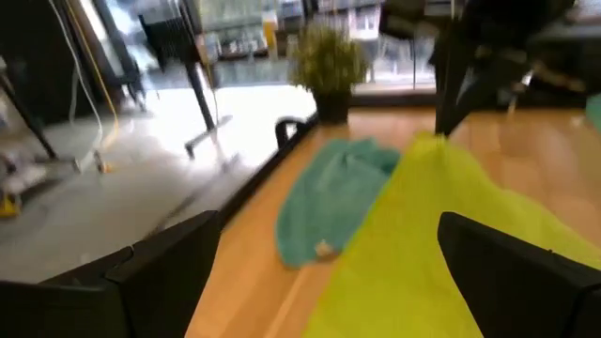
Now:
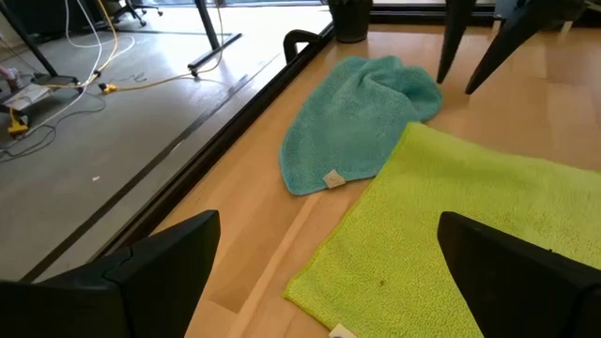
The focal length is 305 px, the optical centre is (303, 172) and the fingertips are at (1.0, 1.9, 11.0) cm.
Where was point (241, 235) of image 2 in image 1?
[241, 307]
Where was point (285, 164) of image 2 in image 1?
[279, 238]
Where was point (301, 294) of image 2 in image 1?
out of view
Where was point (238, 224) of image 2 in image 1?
[238, 300]
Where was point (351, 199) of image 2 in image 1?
[340, 266]
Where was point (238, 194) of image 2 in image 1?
[236, 269]
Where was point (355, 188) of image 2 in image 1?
[342, 255]
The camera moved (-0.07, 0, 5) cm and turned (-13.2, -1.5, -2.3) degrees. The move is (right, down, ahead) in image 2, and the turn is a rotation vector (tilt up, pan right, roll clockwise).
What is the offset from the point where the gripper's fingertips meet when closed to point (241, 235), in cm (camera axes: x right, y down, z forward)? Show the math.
Match in image 1: (241, 307)
Lens distortion: small, but the point shifts too little to triangulate reliably
Depth: about 31.5 cm
Right of the camera = (x - centre x) * depth / focal length = (241 - 303) * 31.5 / 305 = -6.4 cm
Down from the camera = (y - centre y) * depth / focal length = (235 - 172) * 31.5 / 305 = 6.5 cm
From the fingertips = (right, down, depth) - fingertips = (-6.4, 6.5, 31.5) - (1.0, 1.9, 11.0) = (-7.4, 4.6, 20.5) cm
Would closing now pinch that exact spot? no
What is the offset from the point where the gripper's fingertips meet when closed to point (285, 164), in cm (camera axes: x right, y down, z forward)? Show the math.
Match in image 1: (279, 238)
Lens distortion: small
With the camera's turn undone = (279, 238) rotated by (13.2, 1.5, 2.3) degrees = (286, 166)
Disparity in y = 166 - 164 = 2 px, too small to triangulate
Depth: about 37.4 cm
Right of the camera = (x - centre x) * depth / focal length = (285 - 303) * 37.4 / 305 = -2.2 cm
Down from the camera = (y - centre y) * depth / focal length = (164 - 172) * 37.4 / 305 = -1.0 cm
From the fingertips = (right, down, depth) - fingertips = (-2.2, -1.0, 37.4) - (1.0, 1.9, 11.0) = (-3.2, -2.9, 26.4) cm
Would closing now pinch that exact spot? no
